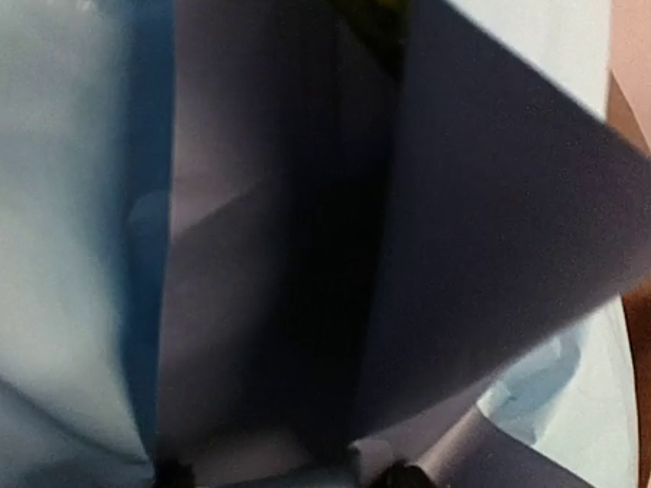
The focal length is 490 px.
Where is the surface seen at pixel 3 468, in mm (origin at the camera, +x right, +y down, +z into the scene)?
(-63, 45, 74)

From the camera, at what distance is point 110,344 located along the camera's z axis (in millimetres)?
90

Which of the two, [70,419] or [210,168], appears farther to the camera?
[210,168]

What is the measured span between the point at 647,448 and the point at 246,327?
362 millimetres

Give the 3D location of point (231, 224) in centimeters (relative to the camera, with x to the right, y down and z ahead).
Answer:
(-2.1, -0.4, 10.8)

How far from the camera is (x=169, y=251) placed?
4.00 inches

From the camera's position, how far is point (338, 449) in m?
0.106

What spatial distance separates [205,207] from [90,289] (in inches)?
1.24

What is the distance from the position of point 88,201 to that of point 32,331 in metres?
0.030

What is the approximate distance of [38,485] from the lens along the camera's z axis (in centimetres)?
7.6

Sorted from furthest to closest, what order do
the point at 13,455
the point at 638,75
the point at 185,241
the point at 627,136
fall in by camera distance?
the point at 638,75
the point at 627,136
the point at 185,241
the point at 13,455

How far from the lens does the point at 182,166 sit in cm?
10.5

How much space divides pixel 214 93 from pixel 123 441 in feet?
0.263

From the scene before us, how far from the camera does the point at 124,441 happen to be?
0.088 m

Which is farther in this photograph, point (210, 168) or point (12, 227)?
point (210, 168)

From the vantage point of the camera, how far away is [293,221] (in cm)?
11.4

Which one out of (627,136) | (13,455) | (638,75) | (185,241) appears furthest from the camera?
(638,75)

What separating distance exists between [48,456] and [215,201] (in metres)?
0.066

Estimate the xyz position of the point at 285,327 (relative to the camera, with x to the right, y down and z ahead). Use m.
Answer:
(-0.009, 0.019, 0.109)

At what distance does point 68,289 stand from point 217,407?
0.130ft

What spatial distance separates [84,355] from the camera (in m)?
0.086

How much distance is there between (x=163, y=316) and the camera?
9.8 centimetres

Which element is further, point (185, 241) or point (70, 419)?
point (185, 241)
